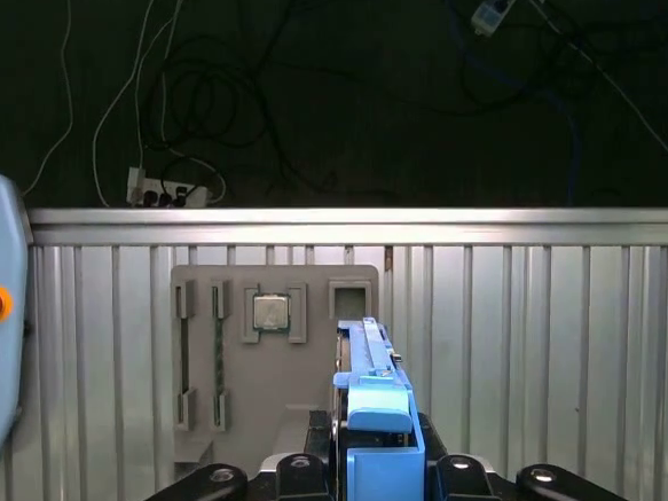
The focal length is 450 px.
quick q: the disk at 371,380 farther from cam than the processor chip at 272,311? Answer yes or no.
no
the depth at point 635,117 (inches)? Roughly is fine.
50 inches
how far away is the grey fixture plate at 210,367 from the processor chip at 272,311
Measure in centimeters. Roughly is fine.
9 centimeters
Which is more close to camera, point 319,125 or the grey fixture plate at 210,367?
the grey fixture plate at 210,367
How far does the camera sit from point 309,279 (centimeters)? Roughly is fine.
45 centimeters
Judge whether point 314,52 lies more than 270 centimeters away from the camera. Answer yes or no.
no
